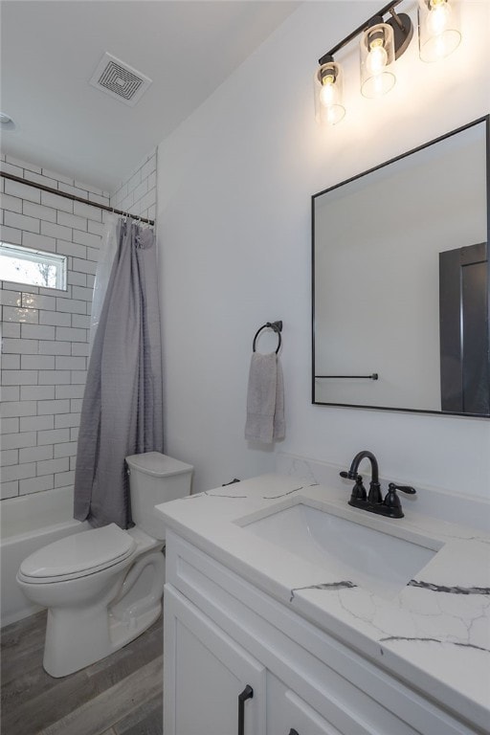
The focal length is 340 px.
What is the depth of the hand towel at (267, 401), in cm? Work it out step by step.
Endpoints: (265, 354), (265, 449)
Real span ≈ 36.5 cm
Apparent span = 449 - 354 = 95 px
Depth = focal length · real span / apparent span = 340 · 36.5 / 95 = 130.6 cm
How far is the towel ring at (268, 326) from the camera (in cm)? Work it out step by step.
Endpoints: (276, 320), (276, 354)
Real span ≈ 13.8 cm
Apparent span = 354 - 320 = 34 px
Depth = focal length · real span / apparent span = 340 · 13.8 / 34 = 138.0 cm
